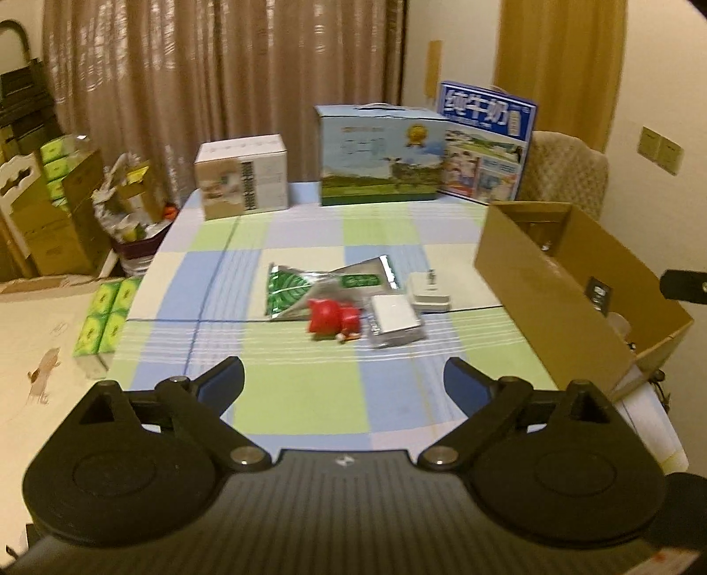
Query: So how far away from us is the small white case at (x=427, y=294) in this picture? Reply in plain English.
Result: The small white case at (x=427, y=294) is at a depth of 459 millimetres.
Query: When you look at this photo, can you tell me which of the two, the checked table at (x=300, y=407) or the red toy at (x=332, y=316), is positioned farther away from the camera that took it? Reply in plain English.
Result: Between the checked table at (x=300, y=407) and the red toy at (x=332, y=316), the one lying at greater depth is the red toy.
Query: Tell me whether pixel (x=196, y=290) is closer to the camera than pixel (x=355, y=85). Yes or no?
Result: yes
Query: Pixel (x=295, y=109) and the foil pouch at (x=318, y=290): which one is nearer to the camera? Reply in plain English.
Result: Of pixel (x=295, y=109) and the foil pouch at (x=318, y=290), the camera is closer to the foil pouch at (x=318, y=290).
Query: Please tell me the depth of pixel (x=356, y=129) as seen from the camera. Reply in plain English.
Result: Looking through the camera, pixel (x=356, y=129) is about 601 millimetres away.
